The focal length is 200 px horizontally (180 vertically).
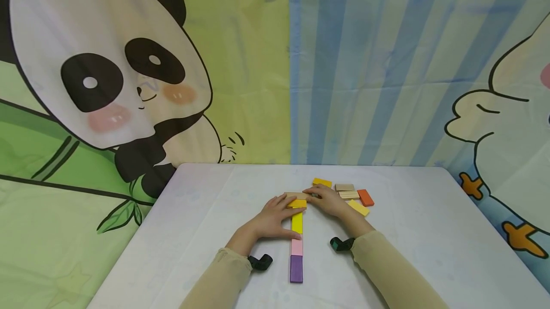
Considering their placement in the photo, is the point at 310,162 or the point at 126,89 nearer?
the point at 126,89

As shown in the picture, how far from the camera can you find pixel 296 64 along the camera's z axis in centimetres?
50.9

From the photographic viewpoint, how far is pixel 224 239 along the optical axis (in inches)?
21.56

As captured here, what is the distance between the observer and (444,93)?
1.860 feet

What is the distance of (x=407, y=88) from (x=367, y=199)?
0.370 meters

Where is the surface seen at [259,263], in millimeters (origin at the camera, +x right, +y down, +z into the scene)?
(-41, 284, 475)

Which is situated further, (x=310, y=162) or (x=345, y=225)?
(x=310, y=162)

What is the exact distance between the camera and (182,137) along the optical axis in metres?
0.719

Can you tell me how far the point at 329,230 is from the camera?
55.0cm

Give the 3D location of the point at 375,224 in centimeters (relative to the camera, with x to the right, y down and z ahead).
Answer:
(27.6, 21.6, 56.3)

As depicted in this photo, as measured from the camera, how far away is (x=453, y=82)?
1.794 ft

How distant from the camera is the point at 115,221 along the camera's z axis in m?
0.516

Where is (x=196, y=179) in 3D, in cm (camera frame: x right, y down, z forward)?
(-28.9, 9.7, 72.0)

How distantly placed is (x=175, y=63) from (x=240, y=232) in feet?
1.708

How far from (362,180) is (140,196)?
0.722m

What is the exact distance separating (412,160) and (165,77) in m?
0.862

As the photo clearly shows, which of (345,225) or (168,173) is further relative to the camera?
(168,173)

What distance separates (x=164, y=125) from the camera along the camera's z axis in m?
0.665

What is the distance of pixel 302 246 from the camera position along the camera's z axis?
0.517m

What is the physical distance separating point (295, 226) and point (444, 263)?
0.368 meters

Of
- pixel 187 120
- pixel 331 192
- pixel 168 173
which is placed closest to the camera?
pixel 331 192

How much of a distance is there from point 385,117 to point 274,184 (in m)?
0.422

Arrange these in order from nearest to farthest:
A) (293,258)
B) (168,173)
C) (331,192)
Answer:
(293,258)
(331,192)
(168,173)
